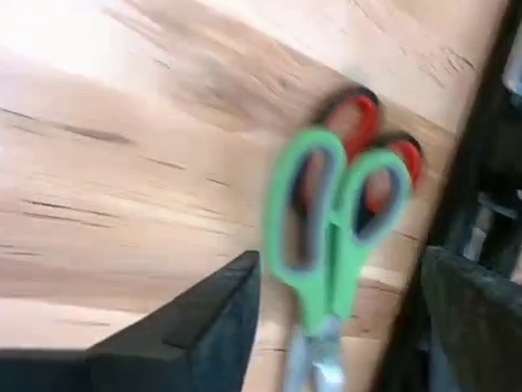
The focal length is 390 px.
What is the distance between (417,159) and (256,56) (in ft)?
0.365

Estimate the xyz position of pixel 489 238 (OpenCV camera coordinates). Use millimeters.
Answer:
(150, 28, 240)

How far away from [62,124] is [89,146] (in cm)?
1.2

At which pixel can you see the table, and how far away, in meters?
(98, 158), 0.163 meters

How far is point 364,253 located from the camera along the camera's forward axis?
217 mm

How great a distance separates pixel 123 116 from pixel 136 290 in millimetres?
76

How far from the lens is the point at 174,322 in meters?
0.067

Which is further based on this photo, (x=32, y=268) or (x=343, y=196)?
(x=343, y=196)

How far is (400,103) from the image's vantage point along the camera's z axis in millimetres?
209

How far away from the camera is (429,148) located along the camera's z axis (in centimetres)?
22.3

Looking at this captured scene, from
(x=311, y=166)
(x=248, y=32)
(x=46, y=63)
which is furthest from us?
(x=311, y=166)

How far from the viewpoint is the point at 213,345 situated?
67 mm

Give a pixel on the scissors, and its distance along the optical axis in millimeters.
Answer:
[327, 218], 202 millimeters

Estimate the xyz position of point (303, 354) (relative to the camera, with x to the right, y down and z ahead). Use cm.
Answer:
(2.4, 9.0, 22.0)

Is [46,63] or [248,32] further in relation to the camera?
[248,32]

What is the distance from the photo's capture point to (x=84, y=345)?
17.7 cm

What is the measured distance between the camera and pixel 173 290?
0.187 meters

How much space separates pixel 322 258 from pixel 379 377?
0.104m

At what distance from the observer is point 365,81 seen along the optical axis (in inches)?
7.80
